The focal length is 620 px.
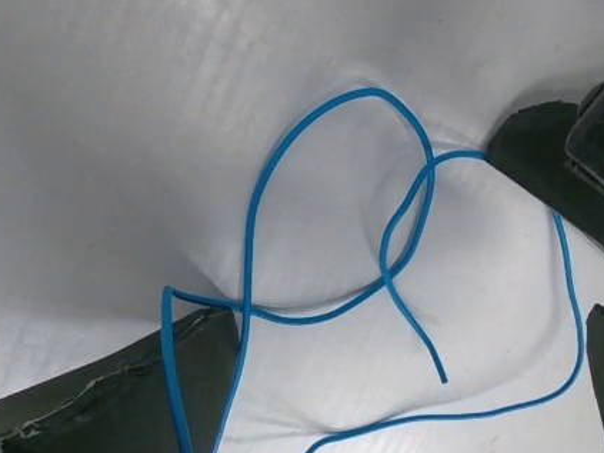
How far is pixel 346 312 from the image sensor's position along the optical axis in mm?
167

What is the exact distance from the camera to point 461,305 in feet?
0.588

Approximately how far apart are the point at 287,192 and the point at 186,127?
0.027 m

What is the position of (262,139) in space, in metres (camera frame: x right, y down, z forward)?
(-0.008, -0.019, 0.139)

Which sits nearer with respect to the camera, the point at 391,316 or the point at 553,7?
the point at 553,7

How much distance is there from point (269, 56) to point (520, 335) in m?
0.122

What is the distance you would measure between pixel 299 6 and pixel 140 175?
47 millimetres

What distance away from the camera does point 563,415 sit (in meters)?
0.222

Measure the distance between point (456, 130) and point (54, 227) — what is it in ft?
0.303

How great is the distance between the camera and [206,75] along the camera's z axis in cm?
12.9

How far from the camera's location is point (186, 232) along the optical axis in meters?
0.143

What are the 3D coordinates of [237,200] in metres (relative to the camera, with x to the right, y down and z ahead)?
(-0.014, -0.006, 0.143)

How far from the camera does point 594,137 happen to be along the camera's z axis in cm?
7.4

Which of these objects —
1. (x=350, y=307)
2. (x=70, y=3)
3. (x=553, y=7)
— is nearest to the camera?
(x=70, y=3)

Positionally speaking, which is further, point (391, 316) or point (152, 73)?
point (391, 316)

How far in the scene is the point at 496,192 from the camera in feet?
0.541

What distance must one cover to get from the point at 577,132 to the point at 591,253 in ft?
0.417

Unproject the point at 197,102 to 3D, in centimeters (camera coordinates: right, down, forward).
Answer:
(-2.0, -2.5, 13.1)

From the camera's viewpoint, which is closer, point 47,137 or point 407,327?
point 47,137

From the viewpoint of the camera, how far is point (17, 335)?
0.463 feet

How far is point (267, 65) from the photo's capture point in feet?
0.432

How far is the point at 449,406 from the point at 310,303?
70 millimetres

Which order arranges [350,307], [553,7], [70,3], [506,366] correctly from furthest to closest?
[506,366] → [350,307] → [553,7] → [70,3]
